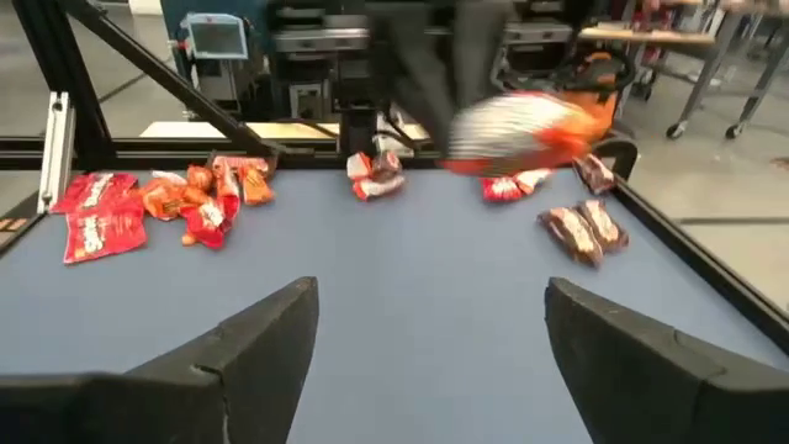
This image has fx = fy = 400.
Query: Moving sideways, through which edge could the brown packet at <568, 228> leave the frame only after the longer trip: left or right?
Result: left
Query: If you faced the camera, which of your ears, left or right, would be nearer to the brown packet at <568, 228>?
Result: left
